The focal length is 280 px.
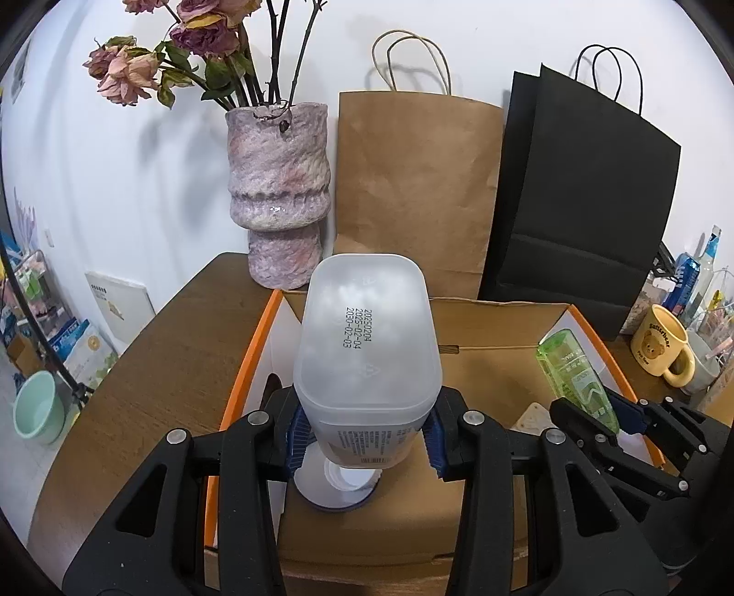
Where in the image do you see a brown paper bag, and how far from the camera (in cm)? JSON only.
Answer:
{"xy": [413, 184], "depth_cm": 30.8}

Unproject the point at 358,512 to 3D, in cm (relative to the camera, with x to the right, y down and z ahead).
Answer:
(-0.4, 15.6, 15.4)

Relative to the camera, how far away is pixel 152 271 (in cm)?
55.2

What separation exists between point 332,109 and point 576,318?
1.294 feet

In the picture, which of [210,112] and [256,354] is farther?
[210,112]

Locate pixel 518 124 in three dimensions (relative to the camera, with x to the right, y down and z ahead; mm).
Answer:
(170, -184, 240)

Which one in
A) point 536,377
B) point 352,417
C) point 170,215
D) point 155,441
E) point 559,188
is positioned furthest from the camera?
point 170,215

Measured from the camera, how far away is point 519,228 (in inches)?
10.55

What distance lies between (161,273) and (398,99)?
0.618 meters

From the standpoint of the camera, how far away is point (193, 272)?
20.69 inches

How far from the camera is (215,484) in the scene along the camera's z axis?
4.14 inches

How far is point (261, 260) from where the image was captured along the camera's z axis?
346mm

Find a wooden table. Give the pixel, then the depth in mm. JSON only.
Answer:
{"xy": [152, 367], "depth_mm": 237}

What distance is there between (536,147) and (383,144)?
0.568 ft

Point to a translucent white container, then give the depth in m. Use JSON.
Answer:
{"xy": [367, 330], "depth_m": 0.078}

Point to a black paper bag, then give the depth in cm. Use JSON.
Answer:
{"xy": [583, 184], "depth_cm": 22.5}

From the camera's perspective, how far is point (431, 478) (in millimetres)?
177

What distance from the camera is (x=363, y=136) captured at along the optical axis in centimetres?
30.3

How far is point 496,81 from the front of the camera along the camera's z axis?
0.262 meters

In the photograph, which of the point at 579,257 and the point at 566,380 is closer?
the point at 566,380

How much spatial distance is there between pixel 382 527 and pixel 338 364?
0.164 m
